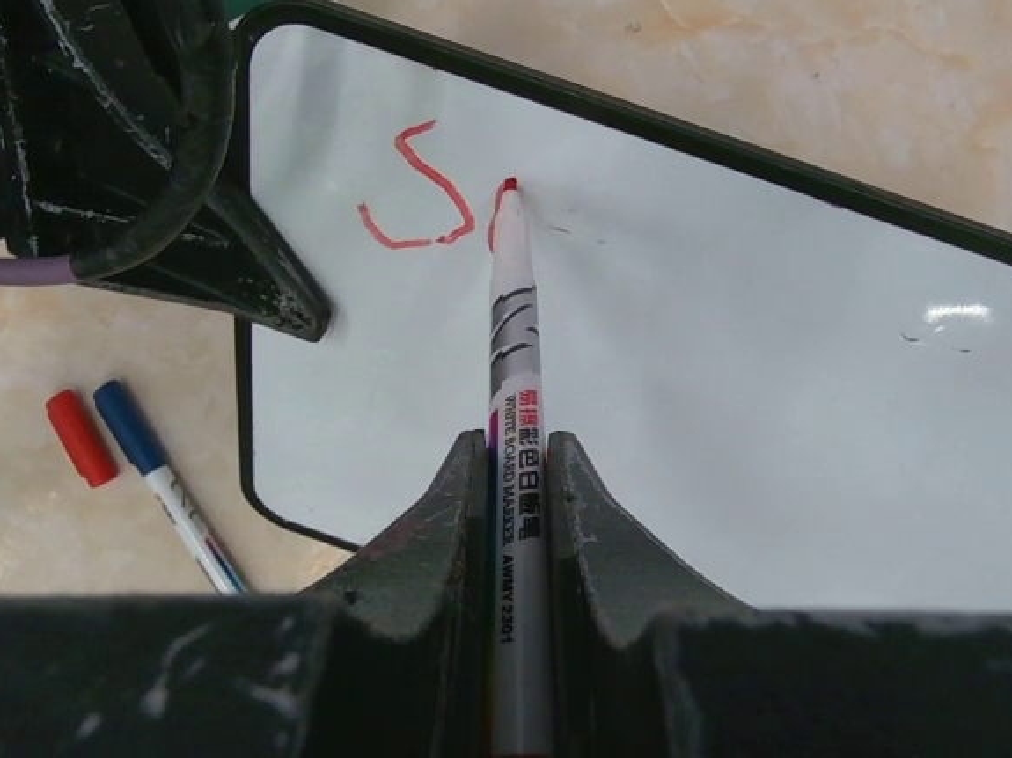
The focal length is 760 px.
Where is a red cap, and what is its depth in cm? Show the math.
Position in the image: (71, 422)
Endpoints: (56, 396), (104, 482)
Span in the image = √((104 - 56)² + (482 - 396)²) = 98 px
Physical span ≈ 4.1 cm
Depth = focal length · physical span / span in the image = 760 · 4.1 / 98 = 31.8 cm
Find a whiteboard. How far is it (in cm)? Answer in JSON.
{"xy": [900, 428], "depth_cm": 21.1}
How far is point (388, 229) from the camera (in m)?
0.20
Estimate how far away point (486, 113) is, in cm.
17.7
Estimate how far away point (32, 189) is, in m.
0.19
